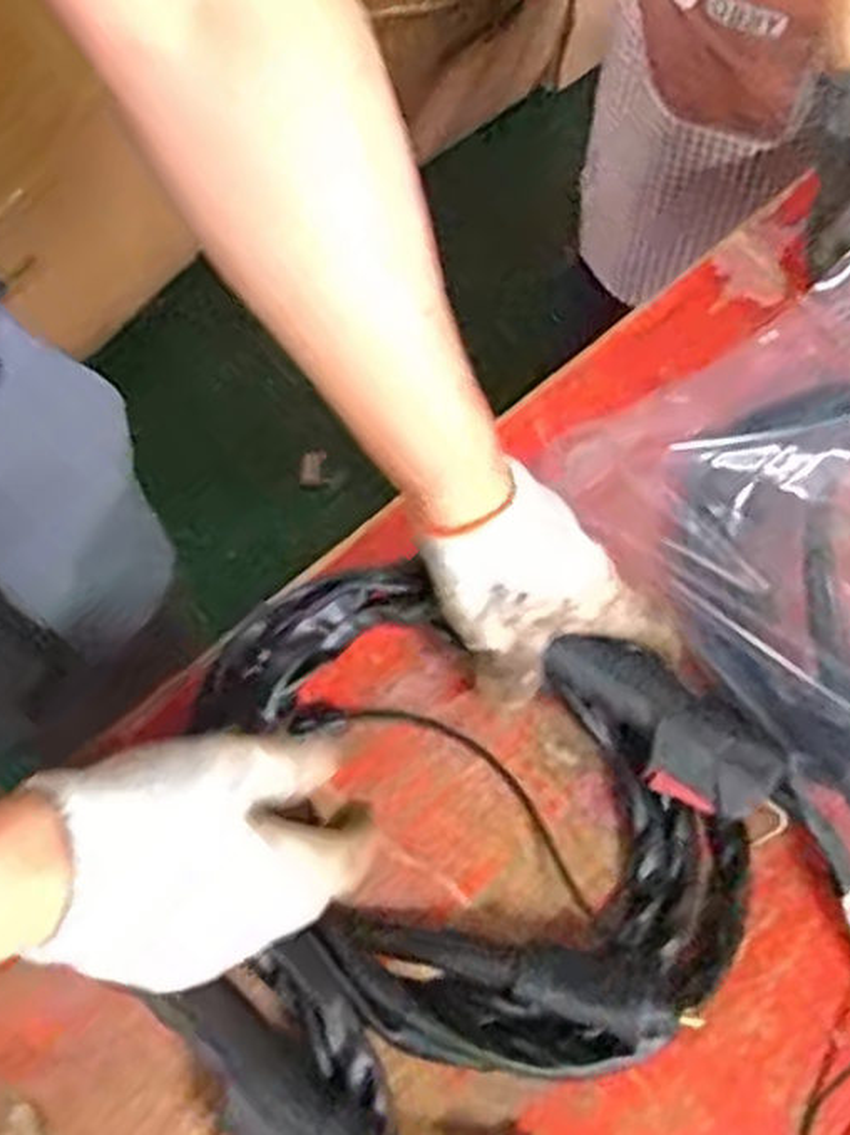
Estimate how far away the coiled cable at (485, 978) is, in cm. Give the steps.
Endpoints: (190, 731), (750, 731)
Real span ~ 28.1 cm
Apparent span = 750 - 190 = 560 px
Focal length ~ 1120 px
Depth = focal length * real span / apparent span = 1120 * 28.1 / 560 = 56.2 cm
